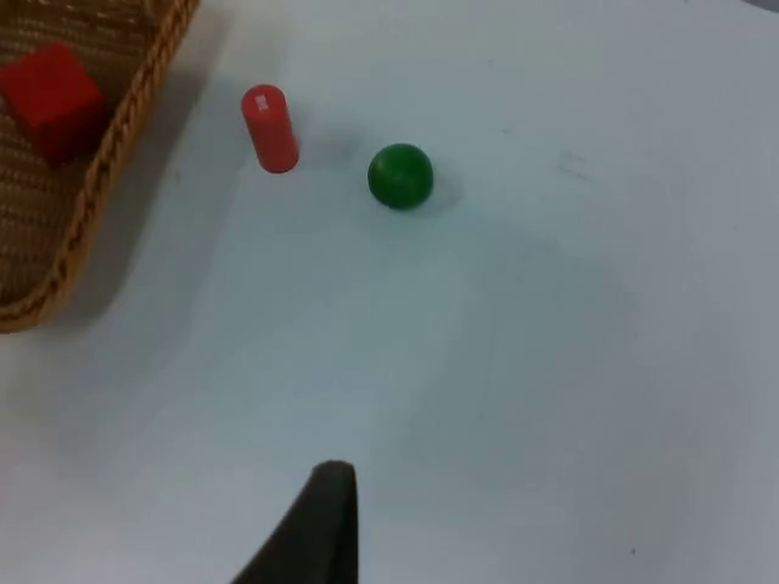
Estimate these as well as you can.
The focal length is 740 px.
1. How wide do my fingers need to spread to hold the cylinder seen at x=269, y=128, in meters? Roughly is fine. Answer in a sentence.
For the cylinder seen at x=269, y=128, the width is 0.03 meters.
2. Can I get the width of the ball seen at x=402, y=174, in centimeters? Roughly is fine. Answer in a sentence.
To fit around the ball seen at x=402, y=174, the fingers should spread 4 centimeters.
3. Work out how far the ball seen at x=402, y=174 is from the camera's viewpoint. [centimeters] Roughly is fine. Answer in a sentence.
The camera sees the ball seen at x=402, y=174 at a depth of 49 centimeters.
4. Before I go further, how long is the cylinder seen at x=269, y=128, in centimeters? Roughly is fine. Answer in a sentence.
The longest visible dimension of the cylinder seen at x=269, y=128 is 7 centimeters.
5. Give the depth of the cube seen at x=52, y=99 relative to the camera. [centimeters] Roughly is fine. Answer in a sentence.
The cube seen at x=52, y=99 sits 49 centimeters from the camera.
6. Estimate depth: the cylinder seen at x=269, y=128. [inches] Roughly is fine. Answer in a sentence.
The distance between the lens and the cylinder seen at x=269, y=128 is 19 inches.
